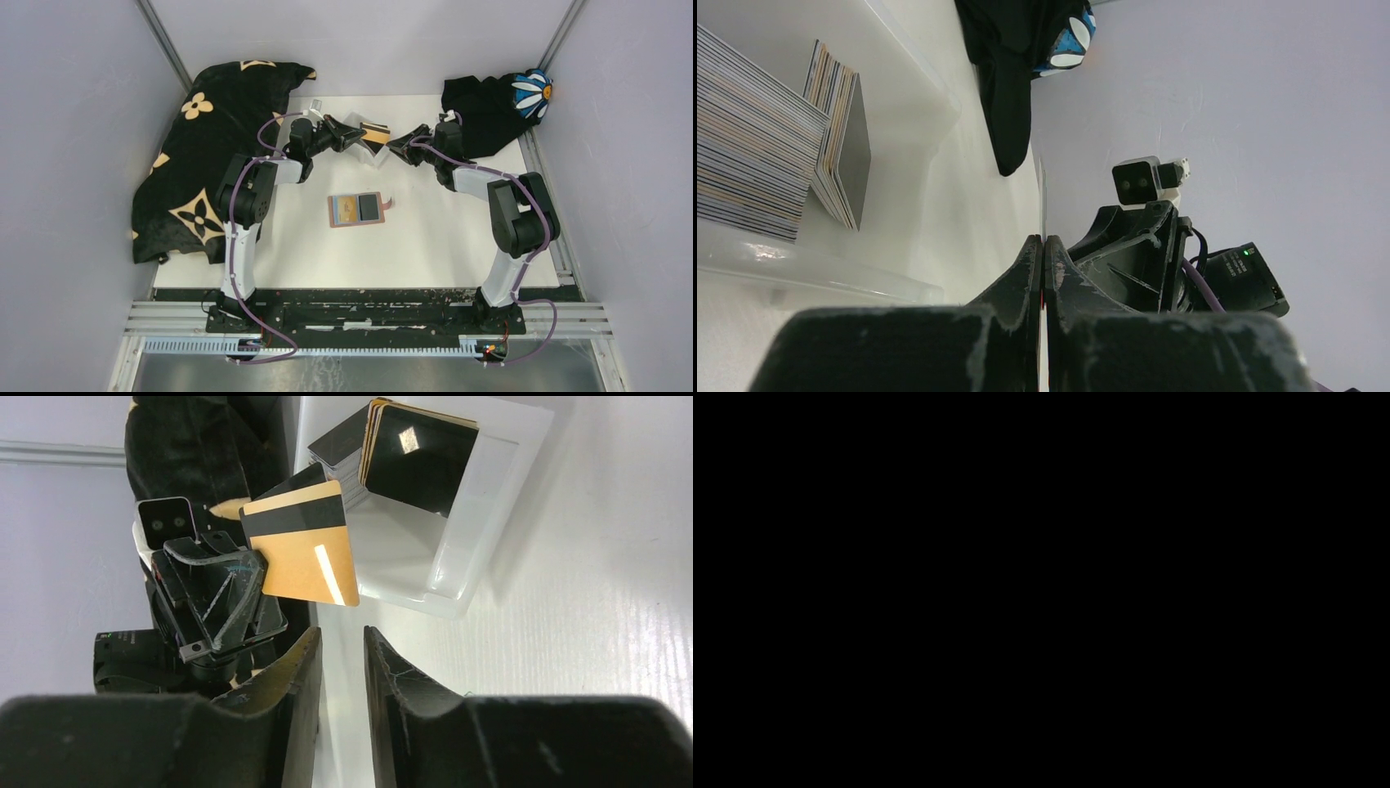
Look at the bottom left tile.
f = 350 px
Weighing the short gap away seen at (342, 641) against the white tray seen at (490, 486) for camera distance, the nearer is the white tray.
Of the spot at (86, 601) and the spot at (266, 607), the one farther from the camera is the spot at (86, 601).
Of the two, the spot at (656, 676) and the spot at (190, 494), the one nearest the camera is the spot at (656, 676).
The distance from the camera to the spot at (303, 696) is four inches.
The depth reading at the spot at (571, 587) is seven inches.
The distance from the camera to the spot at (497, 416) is six inches.
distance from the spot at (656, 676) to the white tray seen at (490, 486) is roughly four inches
